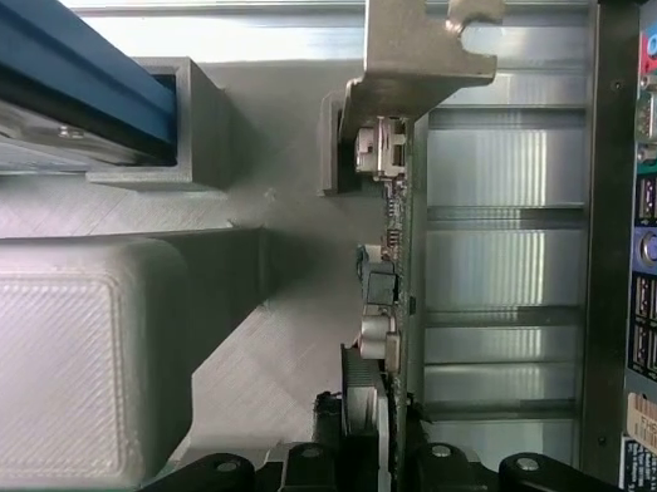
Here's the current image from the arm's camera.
Operator: What distance separates the surface at <88, 385> from the camera in cm? Round it.
Robot: Its depth is about 5cm.
Operator: What distance separates the surface at <150, 201> from the camera in cm? Round it.
Robot: Its depth is about 19cm.
Operator: What distance separates the surface at <511, 215> from the camera in cm? Round it.
Robot: Its depth is about 19cm.
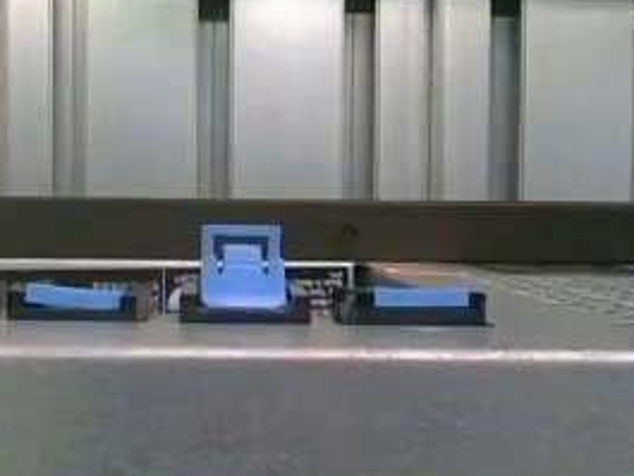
Operator: What distance separates the surface at <290, 357> from the camera in cm? Round it.
Robot: Its depth is about 9cm.
Operator: What distance separates the surface at <582, 314> from the camera in cm? Round it.
Robot: Its depth is about 13cm.
Operator: What distance separates the surface at <221, 379> from the camera in cm? Round it.
Robot: Its depth is about 9cm.
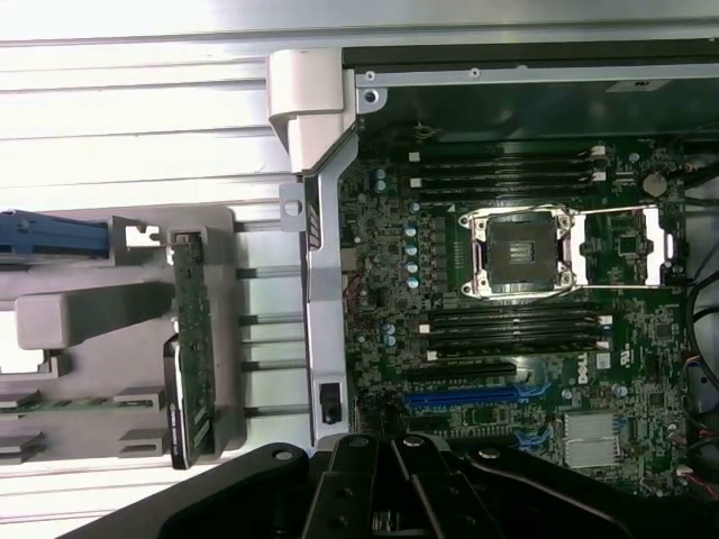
Operator: What distance separates the surface at <27, 273> from the camera in cm? Round it.
Robot: Its depth is about 36cm.
Operator: What distance separates the surface at <253, 422> from the camera in cm? Round it.
Robot: Its depth is about 38cm.
Operator: What distance separates the surface at <271, 35> from the camera in cm? Round it.
Robot: Its depth is about 37cm.
